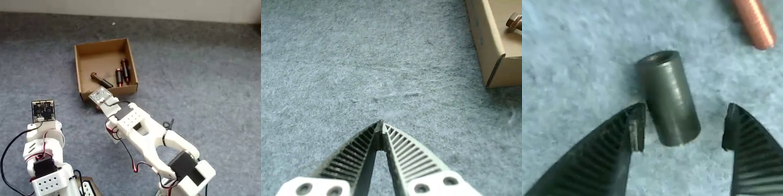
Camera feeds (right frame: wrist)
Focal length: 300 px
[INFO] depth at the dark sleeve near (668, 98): 11 cm
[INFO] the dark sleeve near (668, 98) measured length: 4 cm
